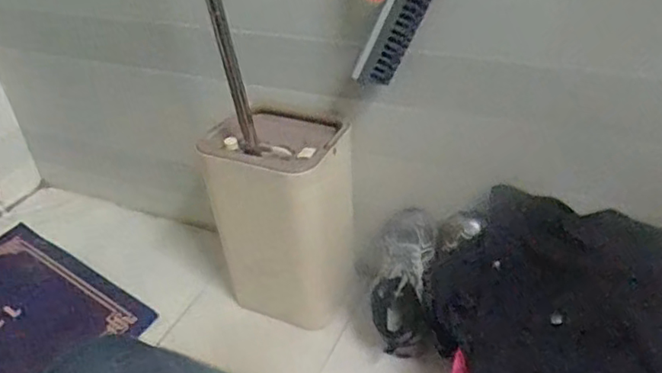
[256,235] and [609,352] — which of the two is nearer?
[609,352]

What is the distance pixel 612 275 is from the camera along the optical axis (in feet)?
2.632

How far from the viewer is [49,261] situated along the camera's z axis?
3.934 ft

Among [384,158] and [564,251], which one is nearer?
[564,251]

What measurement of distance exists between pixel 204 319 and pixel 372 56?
638mm

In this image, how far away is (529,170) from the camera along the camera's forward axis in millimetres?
894

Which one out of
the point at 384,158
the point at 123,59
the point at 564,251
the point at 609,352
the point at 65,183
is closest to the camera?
the point at 609,352

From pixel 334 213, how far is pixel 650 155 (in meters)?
0.460

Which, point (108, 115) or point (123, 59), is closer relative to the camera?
point (123, 59)

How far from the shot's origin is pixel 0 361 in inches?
40.69

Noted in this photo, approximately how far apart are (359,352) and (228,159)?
39.7 cm

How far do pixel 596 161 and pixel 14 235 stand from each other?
1149 millimetres

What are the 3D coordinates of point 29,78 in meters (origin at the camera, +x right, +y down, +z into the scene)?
(-0.649, -0.231, 1.253)

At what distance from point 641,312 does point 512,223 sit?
0.730 feet

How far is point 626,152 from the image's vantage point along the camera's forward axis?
2.682 ft

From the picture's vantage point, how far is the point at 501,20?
78.0cm

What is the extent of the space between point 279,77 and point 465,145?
0.326 meters

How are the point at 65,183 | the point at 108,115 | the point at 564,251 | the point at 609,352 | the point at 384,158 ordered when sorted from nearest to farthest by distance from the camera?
the point at 609,352 < the point at 564,251 < the point at 384,158 < the point at 108,115 < the point at 65,183

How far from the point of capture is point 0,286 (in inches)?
45.58

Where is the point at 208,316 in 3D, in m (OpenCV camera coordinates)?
(-0.243, 0.257, 1.147)

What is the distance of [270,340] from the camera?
107.5cm

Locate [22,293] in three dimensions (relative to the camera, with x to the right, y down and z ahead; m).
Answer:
(-0.608, 0.210, 1.147)

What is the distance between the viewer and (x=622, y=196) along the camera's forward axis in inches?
32.91
